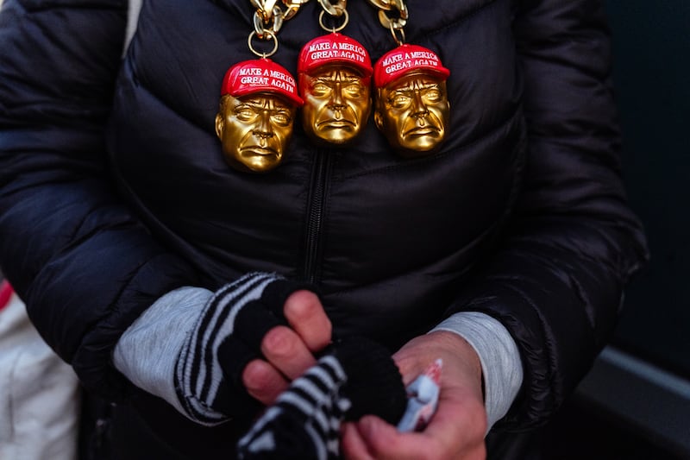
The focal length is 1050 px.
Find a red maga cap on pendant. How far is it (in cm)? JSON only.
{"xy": [260, 80], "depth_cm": 73.3}
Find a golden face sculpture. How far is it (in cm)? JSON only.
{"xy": [413, 113], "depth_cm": 75.2}
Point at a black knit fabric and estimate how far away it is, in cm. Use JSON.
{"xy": [328, 403], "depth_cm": 61.8}
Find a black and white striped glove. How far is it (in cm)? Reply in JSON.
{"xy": [229, 347], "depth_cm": 66.7}
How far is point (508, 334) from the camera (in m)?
0.78
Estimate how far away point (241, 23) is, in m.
0.78
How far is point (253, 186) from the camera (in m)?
0.77
